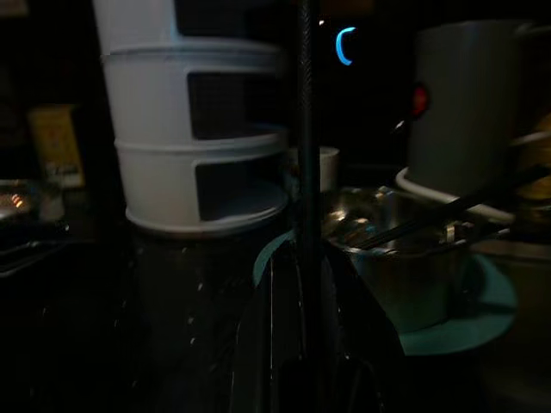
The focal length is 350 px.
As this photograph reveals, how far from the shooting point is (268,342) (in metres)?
0.067

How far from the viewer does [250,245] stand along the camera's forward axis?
1.314 feet

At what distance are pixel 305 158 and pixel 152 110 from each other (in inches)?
13.49

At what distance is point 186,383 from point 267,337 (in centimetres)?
17.4

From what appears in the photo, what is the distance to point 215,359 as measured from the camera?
0.230m

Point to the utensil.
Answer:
[303,129]

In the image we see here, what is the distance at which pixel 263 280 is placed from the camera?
8.4 cm

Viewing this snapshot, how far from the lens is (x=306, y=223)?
9.3 centimetres

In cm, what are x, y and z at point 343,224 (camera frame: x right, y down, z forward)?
(5.9, 2.2, 31.0)

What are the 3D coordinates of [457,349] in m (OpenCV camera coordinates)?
(0.111, 0.092, 0.212)

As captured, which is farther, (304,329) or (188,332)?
(188,332)

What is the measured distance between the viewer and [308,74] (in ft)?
0.285

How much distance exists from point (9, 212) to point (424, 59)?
471mm

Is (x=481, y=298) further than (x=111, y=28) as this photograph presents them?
No

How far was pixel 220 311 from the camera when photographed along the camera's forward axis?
283 mm

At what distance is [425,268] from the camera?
22.7 centimetres

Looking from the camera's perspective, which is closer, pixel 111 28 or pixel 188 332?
pixel 188 332

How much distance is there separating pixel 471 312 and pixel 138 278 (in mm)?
286
